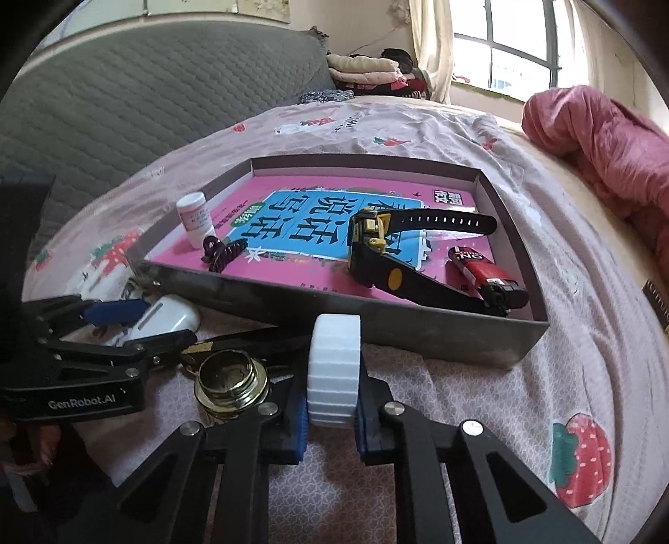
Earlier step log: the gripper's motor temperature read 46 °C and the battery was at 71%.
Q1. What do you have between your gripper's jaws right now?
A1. A round white piece with a ribbed edge is between the jaws.

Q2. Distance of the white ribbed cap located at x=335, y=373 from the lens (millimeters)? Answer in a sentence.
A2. The depth at the white ribbed cap located at x=335, y=373 is 87 mm.

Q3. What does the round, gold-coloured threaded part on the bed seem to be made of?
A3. It seems to be made of metal, possibly brass.

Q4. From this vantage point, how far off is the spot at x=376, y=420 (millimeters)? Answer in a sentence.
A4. The distance between the lens and the spot at x=376, y=420 is 75 mm.

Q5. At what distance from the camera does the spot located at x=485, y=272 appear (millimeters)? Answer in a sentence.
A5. The spot located at x=485, y=272 appears at a camera distance of 117 mm.

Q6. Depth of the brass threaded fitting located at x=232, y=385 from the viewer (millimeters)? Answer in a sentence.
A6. Relative to the camera, the brass threaded fitting located at x=232, y=385 sits at a depth of 98 mm.

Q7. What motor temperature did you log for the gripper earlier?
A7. 46 °C

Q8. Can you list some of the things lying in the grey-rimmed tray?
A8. A black-strapped watch, a small white bottle, a red and black object, a small dark item

